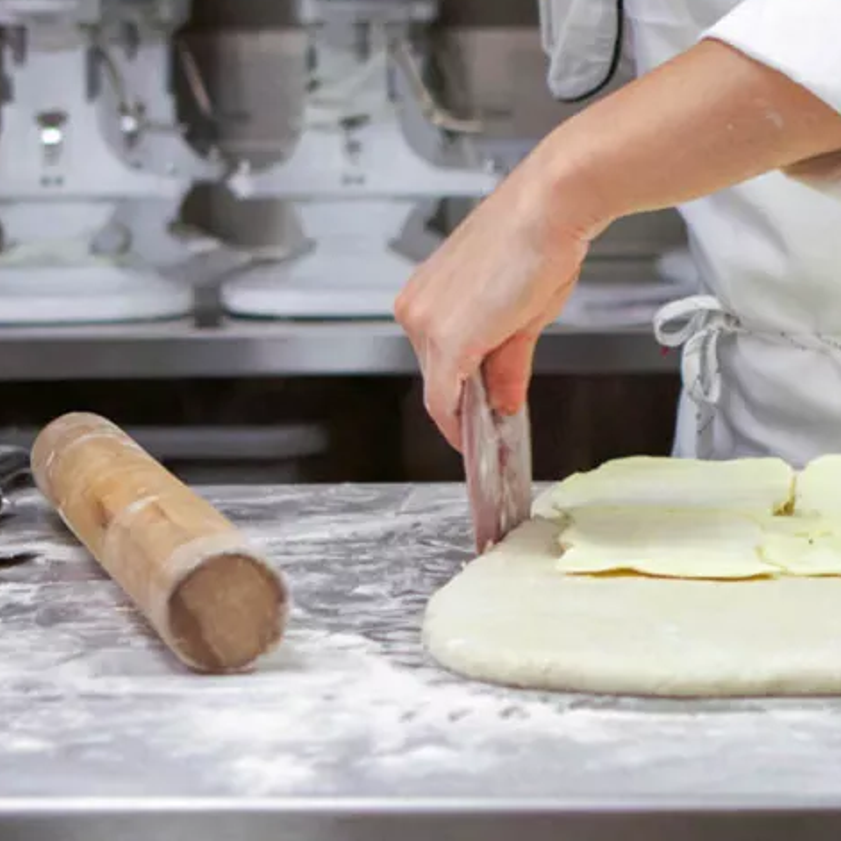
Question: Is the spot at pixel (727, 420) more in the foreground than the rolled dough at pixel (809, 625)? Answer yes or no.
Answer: No

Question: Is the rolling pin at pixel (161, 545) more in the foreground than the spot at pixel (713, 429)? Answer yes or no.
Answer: Yes

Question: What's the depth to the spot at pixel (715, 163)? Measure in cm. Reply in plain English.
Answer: Seen from the camera, the spot at pixel (715, 163) lies at a depth of 160.8 centimeters.

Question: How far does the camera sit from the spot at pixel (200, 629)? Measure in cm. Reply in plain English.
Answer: The distance between the lens and the spot at pixel (200, 629) is 140.4 centimeters.

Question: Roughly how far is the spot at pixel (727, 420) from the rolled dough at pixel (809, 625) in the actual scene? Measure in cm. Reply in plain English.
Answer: Measured point to point, the spot at pixel (727, 420) and the rolled dough at pixel (809, 625) are 67.5 centimeters apart.

